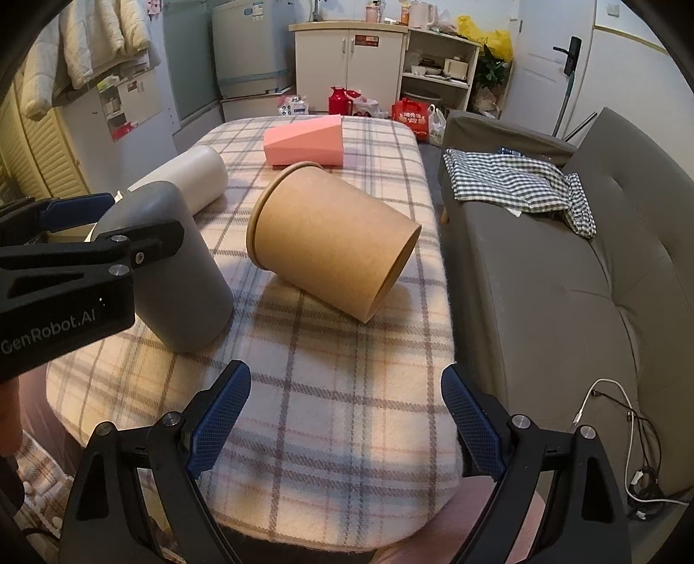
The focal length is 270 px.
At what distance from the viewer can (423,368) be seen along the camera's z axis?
17.2cm

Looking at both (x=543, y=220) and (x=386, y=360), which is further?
(x=543, y=220)

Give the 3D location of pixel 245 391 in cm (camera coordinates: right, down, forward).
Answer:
(-4.1, 4.0, 9.7)

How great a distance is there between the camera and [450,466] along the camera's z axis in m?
0.133

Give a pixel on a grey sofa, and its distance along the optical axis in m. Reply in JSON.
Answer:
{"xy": [542, 282], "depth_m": 0.487}

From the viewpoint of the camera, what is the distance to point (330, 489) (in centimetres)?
12.6

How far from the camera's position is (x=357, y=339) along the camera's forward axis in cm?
18.5

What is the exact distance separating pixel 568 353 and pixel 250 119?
799 mm

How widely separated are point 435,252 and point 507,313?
32.1 cm

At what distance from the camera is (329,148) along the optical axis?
0.283 meters

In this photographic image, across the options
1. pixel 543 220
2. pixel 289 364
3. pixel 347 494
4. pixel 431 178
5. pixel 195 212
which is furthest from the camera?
pixel 431 178

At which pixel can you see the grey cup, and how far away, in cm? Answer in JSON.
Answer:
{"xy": [174, 278], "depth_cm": 12.3}

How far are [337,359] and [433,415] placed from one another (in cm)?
7.4

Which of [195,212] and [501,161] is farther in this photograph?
[501,161]

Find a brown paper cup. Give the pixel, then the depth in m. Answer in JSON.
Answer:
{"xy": [330, 247], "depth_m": 0.145}

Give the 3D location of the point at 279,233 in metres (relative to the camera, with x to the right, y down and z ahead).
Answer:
(-0.040, -0.034, 0.151)

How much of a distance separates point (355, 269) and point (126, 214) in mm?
126

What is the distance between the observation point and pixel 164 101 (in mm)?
951

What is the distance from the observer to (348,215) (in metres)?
0.145

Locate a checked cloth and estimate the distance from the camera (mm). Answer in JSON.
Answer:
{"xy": [521, 178], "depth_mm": 654}

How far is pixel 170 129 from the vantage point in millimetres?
1074
